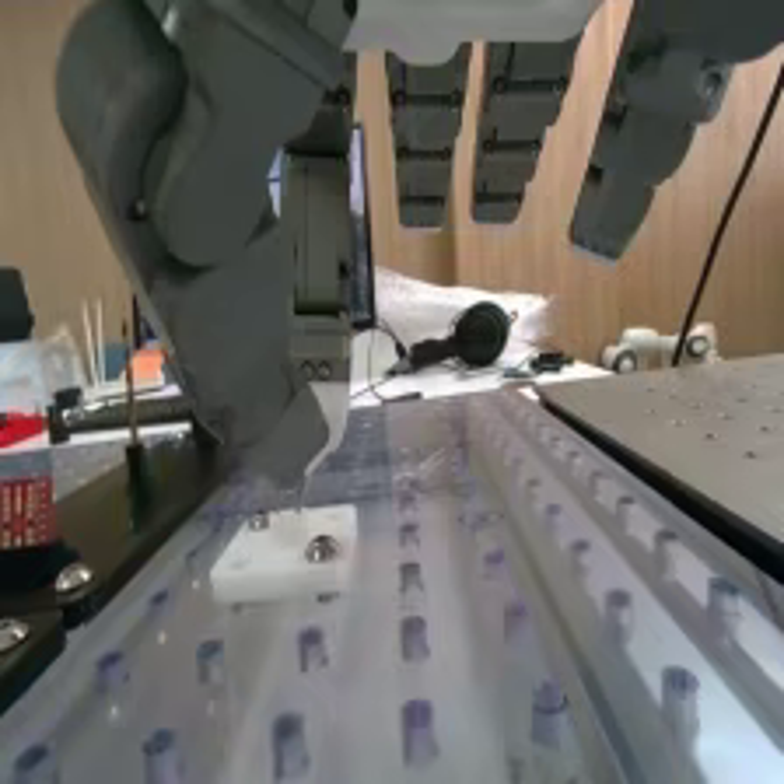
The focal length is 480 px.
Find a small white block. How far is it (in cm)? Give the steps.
Pixel: (271, 565)
Opposite edges: (220, 562), (355, 547)
Span in pixels = √((355 − 220)² + (562 − 547)²) = 136 px
Physical span ≈ 4.0 cm
Depth = focal length × physical span / span in pixels = 480 × 4.0 / 136 = 14.1 cm
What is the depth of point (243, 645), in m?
0.116
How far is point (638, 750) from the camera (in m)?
0.079
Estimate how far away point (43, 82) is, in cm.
261.5
